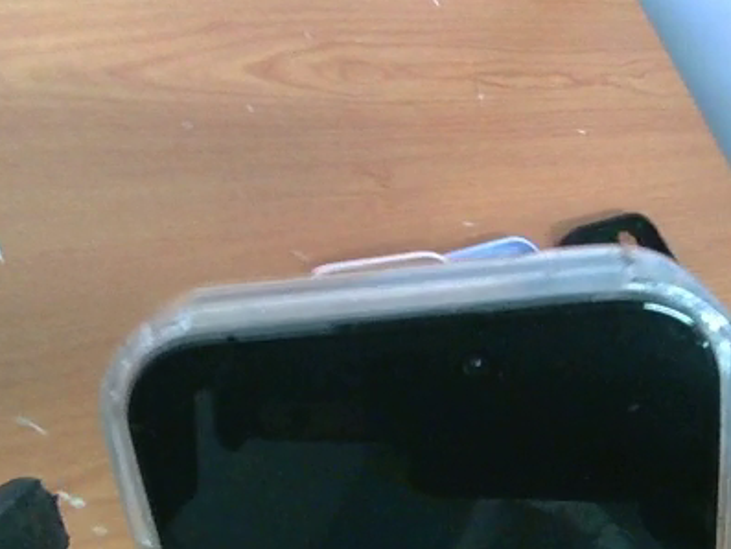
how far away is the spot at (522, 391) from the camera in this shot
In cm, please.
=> 8.3
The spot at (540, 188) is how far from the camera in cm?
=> 43.1
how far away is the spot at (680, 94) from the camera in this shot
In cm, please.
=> 53.8
